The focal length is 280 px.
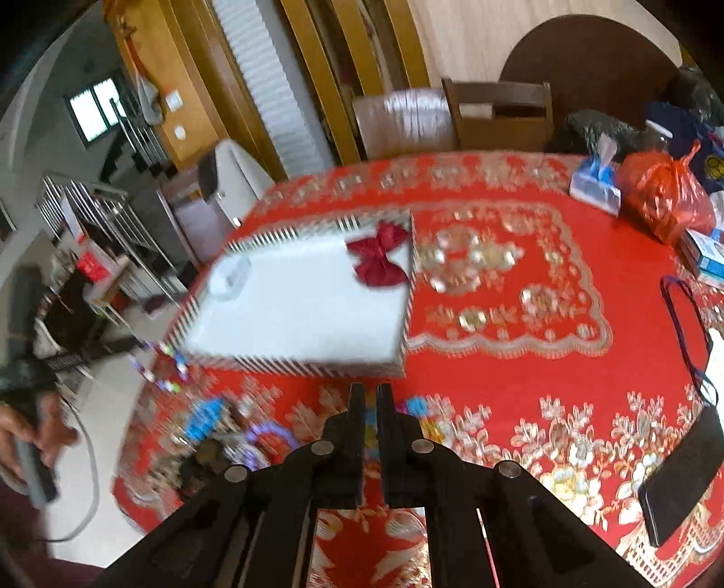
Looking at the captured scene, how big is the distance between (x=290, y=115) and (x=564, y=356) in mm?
1206

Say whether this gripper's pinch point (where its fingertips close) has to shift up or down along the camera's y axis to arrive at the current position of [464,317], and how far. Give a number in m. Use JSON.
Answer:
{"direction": "up", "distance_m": 0.040}

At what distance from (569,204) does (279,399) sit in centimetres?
52.4

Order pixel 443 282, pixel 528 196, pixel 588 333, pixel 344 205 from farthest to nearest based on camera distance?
pixel 344 205 → pixel 528 196 → pixel 443 282 → pixel 588 333

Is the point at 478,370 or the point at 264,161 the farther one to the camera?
the point at 264,161

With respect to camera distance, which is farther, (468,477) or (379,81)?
(379,81)

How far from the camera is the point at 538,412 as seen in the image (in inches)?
7.80

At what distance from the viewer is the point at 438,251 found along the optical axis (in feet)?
1.141

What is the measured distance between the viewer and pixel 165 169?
94.77 inches

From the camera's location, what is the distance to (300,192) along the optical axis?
59.5cm

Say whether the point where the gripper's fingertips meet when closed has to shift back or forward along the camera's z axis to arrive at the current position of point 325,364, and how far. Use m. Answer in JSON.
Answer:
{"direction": "forward", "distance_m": 0.115}

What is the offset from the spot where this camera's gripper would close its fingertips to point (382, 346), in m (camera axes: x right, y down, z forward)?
(0.016, -0.011, 0.149)

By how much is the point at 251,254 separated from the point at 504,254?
403 millimetres

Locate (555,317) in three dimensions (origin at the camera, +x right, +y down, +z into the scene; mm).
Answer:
(200, -4, 245)

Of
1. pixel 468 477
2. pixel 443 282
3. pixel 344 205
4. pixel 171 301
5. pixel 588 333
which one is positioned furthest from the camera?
pixel 171 301

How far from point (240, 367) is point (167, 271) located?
230.0 cm

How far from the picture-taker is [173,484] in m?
0.206

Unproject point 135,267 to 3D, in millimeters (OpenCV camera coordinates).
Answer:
(-2033, -472, 1816)

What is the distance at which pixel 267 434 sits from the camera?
0.815 ft

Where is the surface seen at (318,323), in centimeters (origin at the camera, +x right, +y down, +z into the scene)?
(-5.3, 0.3, 32.1)

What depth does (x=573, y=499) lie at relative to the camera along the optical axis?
142 mm

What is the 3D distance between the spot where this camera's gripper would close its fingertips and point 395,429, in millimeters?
40

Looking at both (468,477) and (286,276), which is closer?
(468,477)

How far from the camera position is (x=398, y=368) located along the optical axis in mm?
235

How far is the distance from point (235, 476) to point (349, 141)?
120.2 centimetres

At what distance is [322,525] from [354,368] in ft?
0.472

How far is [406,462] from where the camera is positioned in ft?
0.251
